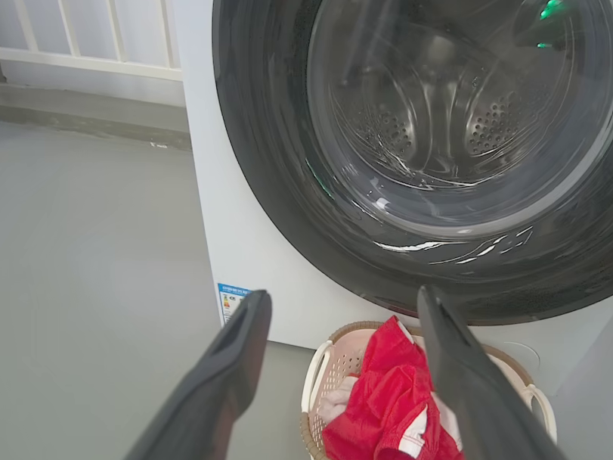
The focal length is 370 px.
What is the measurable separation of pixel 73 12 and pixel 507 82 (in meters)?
1.567

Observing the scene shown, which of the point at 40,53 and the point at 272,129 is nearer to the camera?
the point at 272,129

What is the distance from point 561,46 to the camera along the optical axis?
35.4 centimetres

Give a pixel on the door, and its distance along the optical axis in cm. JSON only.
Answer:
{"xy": [499, 122], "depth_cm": 41.5}

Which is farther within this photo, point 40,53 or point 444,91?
point 40,53

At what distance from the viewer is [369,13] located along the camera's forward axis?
0.408 metres

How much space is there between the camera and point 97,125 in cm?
148.9

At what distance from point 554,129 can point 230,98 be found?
368 millimetres

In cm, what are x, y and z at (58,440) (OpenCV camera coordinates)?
(-37.2, 31.6, 56.5)

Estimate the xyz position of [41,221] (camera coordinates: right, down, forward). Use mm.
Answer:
(-727, -21, 1105)

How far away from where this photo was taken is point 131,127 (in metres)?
1.449

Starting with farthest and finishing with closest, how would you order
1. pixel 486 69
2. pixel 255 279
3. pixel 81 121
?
pixel 81 121 → pixel 255 279 → pixel 486 69

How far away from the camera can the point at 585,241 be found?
0.375 metres

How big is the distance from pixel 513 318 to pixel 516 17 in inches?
12.86

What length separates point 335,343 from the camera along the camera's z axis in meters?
0.540

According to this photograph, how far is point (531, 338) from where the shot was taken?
51.7 centimetres

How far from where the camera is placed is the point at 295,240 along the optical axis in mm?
507

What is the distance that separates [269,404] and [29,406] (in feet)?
1.261
